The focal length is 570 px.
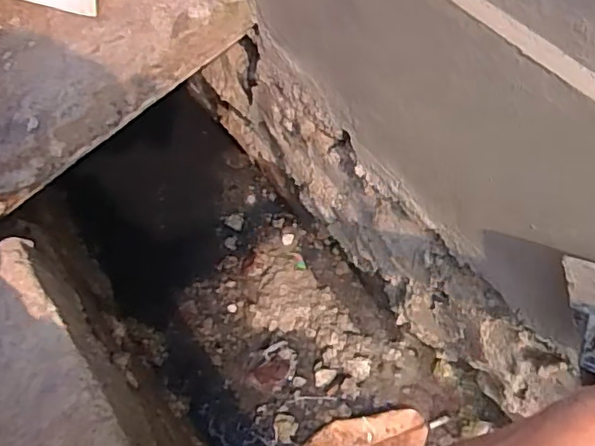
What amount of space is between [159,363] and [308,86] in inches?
19.86

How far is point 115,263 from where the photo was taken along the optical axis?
1025mm

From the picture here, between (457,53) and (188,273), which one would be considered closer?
(457,53)

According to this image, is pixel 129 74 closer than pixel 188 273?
Yes

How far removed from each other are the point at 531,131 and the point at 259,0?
1.200 feet

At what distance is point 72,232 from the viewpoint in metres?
0.977

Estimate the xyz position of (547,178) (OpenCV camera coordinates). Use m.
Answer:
(0.172, -0.031, 0.371)

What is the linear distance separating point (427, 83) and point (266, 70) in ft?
0.924

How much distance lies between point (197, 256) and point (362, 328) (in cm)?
31.5

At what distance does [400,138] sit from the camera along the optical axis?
0.521 m

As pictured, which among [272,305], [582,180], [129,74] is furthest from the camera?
[272,305]

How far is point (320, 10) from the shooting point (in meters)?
0.523

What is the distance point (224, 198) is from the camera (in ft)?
3.522

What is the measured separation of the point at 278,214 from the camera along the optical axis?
1.036 metres

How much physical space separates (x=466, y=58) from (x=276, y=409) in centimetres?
64.2

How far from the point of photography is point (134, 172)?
3.623ft

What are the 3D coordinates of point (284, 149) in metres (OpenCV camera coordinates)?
(-0.015, -0.100, 0.774)

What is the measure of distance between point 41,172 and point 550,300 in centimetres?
52.3

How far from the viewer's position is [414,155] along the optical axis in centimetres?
51.6

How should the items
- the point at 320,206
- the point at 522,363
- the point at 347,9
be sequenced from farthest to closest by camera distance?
the point at 320,206 > the point at 522,363 > the point at 347,9

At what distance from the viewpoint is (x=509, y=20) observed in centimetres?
34.5

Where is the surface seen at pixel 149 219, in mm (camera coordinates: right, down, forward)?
(-259, -8, 1060)

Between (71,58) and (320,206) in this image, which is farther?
(320,206)
